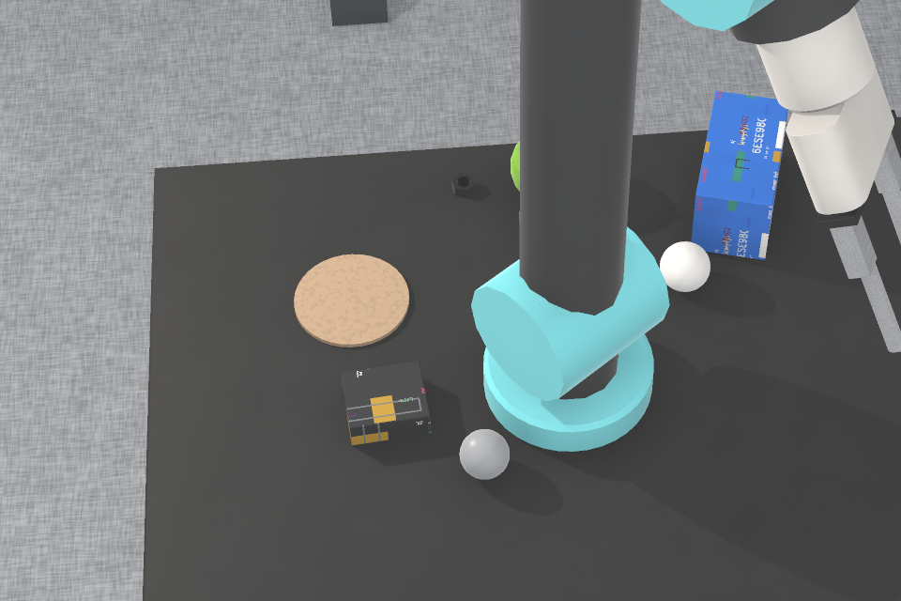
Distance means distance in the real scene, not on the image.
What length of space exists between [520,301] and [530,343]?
1.49 inches

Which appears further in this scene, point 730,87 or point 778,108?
point 730,87

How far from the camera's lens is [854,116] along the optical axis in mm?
1179

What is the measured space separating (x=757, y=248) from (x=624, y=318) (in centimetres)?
23.1

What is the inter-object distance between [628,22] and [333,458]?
49.1cm

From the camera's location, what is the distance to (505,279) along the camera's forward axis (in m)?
1.585

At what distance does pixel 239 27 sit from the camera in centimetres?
316.5

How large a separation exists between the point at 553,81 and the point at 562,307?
0.240 meters

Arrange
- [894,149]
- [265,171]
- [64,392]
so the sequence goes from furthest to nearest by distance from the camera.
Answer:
[64,392]
[265,171]
[894,149]

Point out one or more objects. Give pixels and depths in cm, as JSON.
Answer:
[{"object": "box", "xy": [739, 175], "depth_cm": 174.9}, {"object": "ball", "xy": [685, 266], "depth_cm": 173.2}]

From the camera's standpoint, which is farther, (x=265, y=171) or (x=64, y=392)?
(x=64, y=392)

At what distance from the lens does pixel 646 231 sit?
180.7cm

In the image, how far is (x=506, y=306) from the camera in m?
1.578

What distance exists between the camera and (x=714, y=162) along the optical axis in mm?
1758

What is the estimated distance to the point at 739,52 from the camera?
3103 millimetres

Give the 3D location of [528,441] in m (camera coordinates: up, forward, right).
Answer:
(-0.114, 1.665, 0.063)

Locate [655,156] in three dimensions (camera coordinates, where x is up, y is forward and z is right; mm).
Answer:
(130, 1862, 184)

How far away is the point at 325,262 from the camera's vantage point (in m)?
1.790
